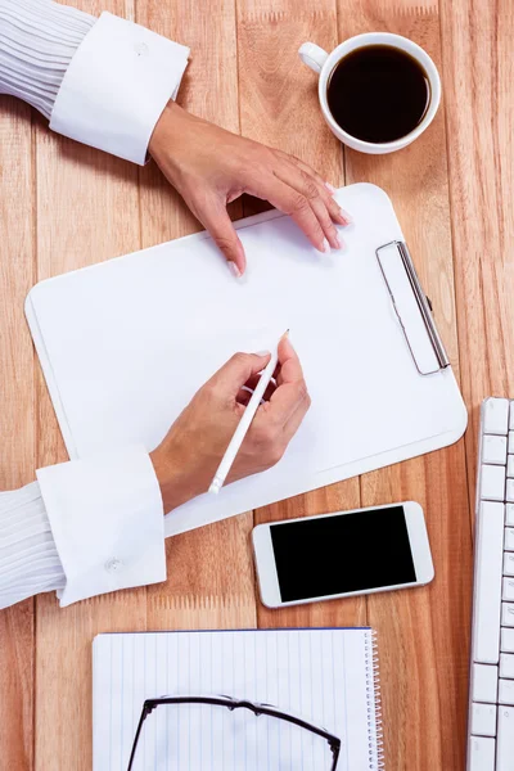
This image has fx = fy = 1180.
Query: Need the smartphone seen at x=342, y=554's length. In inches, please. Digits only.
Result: 5.3
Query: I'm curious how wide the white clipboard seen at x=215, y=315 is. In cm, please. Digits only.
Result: 23.1
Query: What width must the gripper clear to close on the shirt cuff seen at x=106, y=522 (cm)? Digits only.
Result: 10.0
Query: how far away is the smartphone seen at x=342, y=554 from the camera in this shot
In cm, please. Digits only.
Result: 91.2
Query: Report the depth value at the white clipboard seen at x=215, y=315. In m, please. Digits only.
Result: 0.926
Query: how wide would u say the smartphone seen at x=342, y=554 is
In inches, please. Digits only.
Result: 2.5
